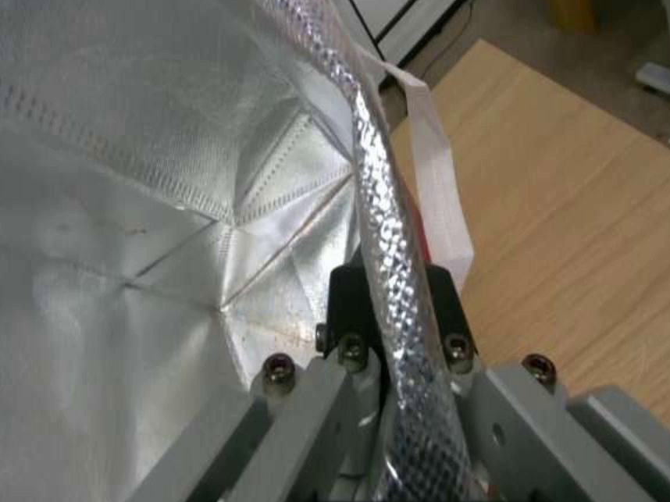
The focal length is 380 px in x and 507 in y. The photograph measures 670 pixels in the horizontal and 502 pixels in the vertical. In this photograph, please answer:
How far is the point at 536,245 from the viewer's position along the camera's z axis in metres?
0.37

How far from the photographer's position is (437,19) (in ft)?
8.63

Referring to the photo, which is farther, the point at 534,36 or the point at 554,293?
the point at 534,36

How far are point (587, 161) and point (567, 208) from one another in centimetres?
4.8

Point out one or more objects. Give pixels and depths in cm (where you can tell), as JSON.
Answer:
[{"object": "white handle", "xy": [440, 187]}, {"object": "table", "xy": [584, 218], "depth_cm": 34.7}]

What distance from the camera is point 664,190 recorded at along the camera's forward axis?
0.31 m

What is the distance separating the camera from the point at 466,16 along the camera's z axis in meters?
2.46

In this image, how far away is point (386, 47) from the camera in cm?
265.5

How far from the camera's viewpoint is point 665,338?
0.26 metres

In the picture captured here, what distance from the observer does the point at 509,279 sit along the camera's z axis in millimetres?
374

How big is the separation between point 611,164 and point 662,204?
6.1cm

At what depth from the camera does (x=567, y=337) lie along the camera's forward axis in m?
0.31

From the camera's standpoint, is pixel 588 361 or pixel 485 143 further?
pixel 485 143

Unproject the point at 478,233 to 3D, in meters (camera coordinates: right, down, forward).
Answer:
(0.166, -0.015, 0.432)

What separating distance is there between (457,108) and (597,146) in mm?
246

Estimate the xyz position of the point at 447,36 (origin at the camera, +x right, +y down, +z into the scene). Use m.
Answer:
(0.764, -1.097, 2.526)

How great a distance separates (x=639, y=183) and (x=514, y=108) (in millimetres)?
198

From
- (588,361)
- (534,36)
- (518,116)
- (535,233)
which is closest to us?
(588,361)
